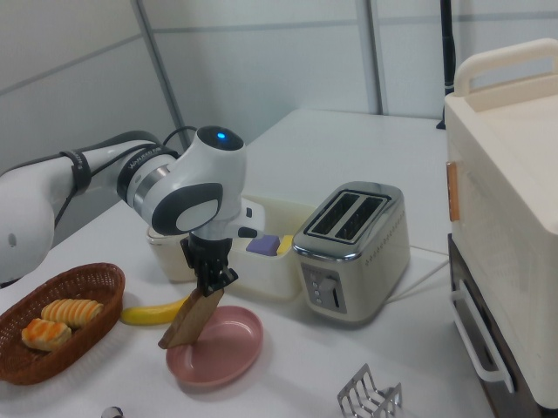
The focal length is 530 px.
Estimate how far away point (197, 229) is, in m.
0.840
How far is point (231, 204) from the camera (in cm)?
81.5
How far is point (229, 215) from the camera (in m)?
0.826
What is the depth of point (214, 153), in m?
0.737
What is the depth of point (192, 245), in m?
0.887
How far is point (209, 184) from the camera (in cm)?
74.8
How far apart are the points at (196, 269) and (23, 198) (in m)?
0.416
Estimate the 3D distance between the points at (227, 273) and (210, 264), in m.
0.034
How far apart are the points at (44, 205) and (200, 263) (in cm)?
38.5
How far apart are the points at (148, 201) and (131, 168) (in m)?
0.061
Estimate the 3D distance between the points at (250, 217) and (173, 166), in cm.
17.7
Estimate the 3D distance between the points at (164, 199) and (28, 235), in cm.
18.8
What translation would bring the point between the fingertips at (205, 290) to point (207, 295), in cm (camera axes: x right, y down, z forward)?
0.7, 0.7, -1.5
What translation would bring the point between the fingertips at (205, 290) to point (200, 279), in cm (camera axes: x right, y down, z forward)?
-0.6, -2.3, -2.4
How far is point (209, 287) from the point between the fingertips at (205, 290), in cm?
3.7
